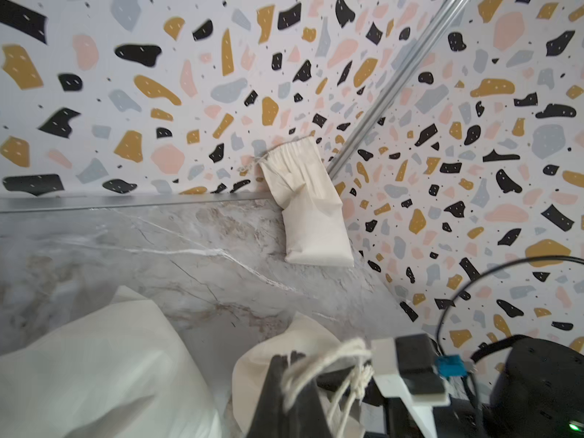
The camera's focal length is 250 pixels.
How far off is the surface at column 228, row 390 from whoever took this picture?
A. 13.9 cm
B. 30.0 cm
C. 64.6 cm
B. 30.0 cm

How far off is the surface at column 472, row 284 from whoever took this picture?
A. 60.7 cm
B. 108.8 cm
A. 60.7 cm

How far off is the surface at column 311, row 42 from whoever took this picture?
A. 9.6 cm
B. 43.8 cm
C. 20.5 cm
B. 43.8 cm

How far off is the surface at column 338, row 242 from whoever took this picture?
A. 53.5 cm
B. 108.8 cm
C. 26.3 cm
A. 53.5 cm

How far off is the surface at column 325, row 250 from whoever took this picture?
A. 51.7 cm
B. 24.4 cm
A. 51.7 cm

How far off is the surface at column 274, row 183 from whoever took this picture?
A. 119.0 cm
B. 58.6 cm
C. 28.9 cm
B. 58.6 cm

